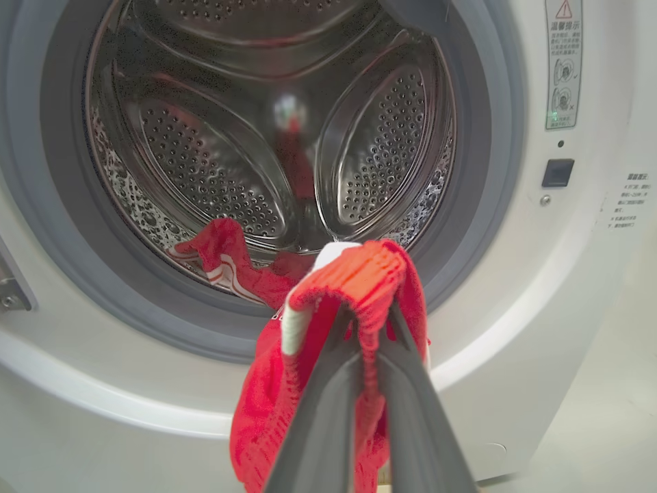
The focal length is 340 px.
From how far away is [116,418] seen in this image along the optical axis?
1.042ft

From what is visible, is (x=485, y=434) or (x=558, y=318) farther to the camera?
(x=485, y=434)

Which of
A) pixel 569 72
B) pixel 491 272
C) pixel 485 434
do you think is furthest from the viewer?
pixel 485 434

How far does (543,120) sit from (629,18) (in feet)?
0.228

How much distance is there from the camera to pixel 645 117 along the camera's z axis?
0.660ft

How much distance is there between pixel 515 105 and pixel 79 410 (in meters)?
0.447

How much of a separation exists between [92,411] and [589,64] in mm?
486

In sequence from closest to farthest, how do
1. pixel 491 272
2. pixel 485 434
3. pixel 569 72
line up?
pixel 569 72 → pixel 491 272 → pixel 485 434

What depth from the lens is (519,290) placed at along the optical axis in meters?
0.282

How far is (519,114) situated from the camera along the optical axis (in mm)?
213

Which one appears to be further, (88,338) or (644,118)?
(88,338)

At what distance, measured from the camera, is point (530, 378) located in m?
0.326

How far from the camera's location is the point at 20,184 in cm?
22.7

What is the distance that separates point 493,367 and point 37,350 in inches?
15.82

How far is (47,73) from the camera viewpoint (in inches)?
7.95

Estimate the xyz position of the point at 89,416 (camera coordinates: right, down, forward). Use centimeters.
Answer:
(-22.7, 16.2, 32.5)

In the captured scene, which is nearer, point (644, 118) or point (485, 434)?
point (644, 118)

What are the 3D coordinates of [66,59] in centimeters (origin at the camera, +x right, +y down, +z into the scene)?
(-15.0, -10.7, 20.3)

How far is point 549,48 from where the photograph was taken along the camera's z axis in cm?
18.8

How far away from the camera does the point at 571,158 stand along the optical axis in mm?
221

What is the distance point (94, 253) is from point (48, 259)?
32 mm

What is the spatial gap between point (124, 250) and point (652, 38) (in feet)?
1.259

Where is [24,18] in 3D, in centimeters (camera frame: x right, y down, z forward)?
(-16.0, -12.0, 18.5)
